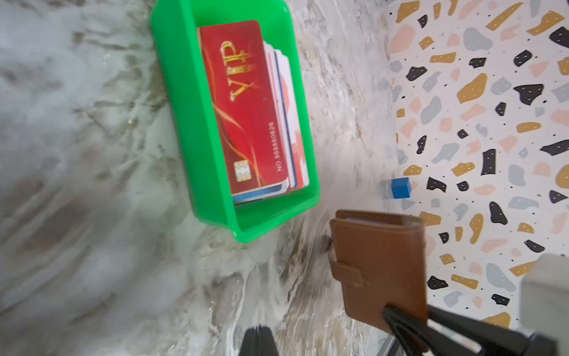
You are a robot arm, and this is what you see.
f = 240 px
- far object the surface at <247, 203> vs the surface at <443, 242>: surface at <443, 242>
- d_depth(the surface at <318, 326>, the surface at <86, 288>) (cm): 15.2
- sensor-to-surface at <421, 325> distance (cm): 19.0
